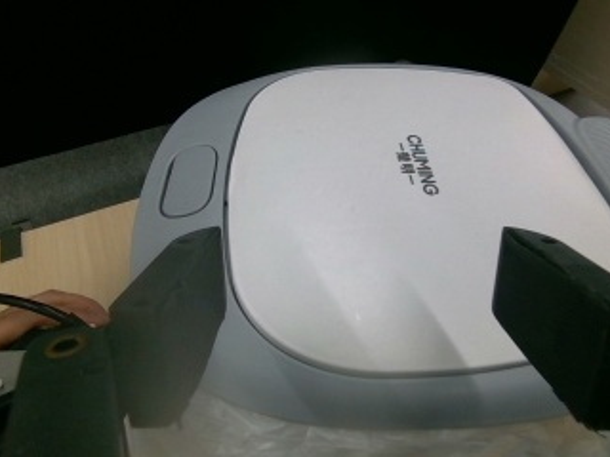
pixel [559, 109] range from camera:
0.197 m
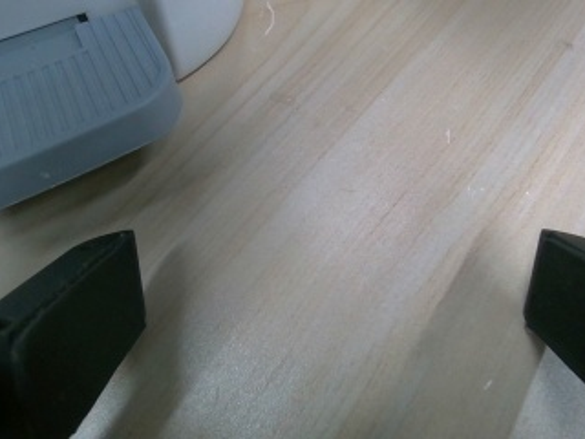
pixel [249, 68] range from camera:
0.136 m
